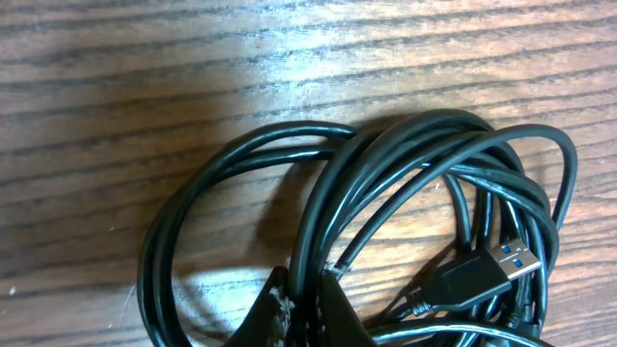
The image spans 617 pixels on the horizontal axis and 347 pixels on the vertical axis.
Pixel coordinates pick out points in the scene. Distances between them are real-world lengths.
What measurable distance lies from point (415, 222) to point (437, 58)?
6.0 cm

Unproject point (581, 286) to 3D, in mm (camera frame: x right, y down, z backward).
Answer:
(143, 59, -163)

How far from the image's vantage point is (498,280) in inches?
4.35

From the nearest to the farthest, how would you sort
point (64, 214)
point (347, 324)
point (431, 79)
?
point (347, 324)
point (64, 214)
point (431, 79)

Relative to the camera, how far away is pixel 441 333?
4.86 inches

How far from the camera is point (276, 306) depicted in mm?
68

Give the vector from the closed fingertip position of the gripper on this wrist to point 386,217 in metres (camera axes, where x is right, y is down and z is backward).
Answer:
(0.025, -0.020, -0.004)

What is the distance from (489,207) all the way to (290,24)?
0.099 m

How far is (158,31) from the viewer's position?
81mm

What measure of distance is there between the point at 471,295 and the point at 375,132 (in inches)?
2.69

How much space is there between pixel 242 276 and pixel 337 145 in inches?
2.10

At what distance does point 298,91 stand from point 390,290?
85mm

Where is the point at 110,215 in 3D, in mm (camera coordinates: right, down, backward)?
(-56, 12, -87)

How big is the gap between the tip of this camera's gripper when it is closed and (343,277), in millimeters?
25

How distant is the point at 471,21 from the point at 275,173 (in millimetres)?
86

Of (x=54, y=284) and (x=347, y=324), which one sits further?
(x=54, y=284)

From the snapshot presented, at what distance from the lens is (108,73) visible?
79 mm

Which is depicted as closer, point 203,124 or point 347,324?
point 347,324

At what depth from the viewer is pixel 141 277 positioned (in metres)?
0.089

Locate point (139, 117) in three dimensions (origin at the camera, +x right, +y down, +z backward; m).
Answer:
(-0.046, -0.015, -0.084)

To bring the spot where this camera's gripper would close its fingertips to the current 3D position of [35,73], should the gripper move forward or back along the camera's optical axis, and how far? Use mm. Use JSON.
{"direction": "back", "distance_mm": 20}

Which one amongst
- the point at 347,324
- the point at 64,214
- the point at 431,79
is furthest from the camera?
the point at 431,79

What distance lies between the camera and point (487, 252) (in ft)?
0.380

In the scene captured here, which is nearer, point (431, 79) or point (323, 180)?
point (323, 180)

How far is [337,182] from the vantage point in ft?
0.291

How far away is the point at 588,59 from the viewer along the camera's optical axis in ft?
0.420

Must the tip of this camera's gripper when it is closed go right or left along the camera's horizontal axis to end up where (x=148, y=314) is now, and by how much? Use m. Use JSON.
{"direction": "left", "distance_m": 0.046}
